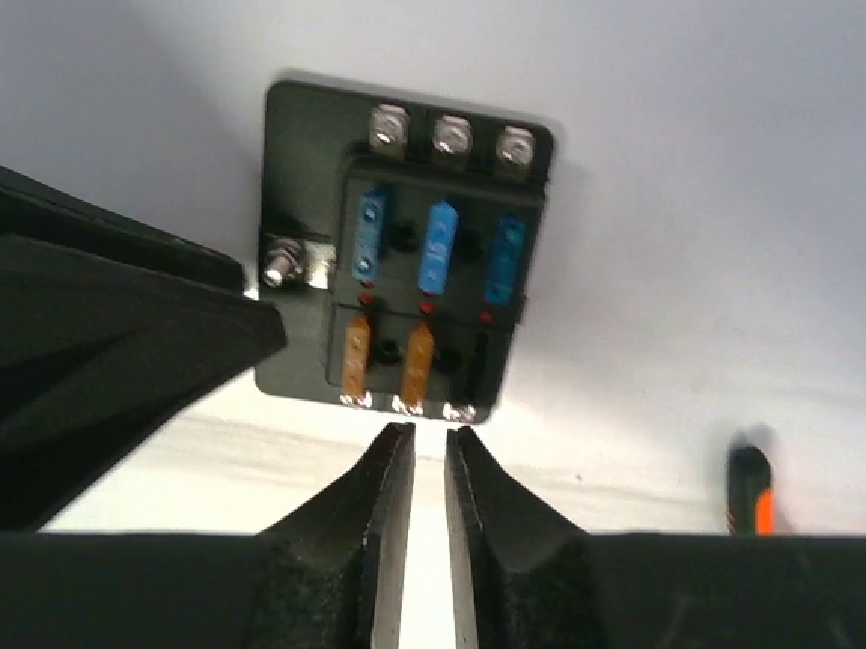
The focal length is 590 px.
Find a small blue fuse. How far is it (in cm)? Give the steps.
Pixel: (443, 217)
Endpoints: (429, 294), (446, 202)
Apparent size = sqrt((446 - 429)^2 + (294 - 202)^2) = 94 px
Real size: about 2.1 cm
Depth = focal length * real size / apparent size = 590 * 2.1 / 94 = 13.2 cm
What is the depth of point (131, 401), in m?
0.125
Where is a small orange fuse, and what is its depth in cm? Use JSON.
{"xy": [420, 353], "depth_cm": 14.4}
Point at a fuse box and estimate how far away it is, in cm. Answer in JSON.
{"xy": [402, 204], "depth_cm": 13.2}
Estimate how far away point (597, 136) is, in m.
0.144
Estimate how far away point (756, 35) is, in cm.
13.4
